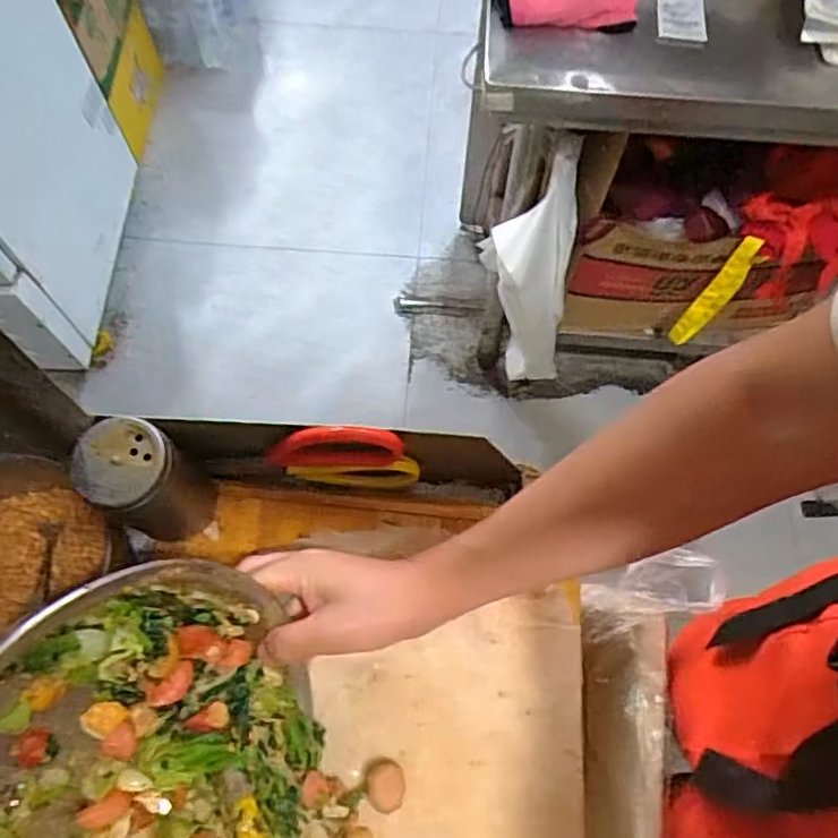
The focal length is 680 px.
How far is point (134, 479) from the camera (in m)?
0.471
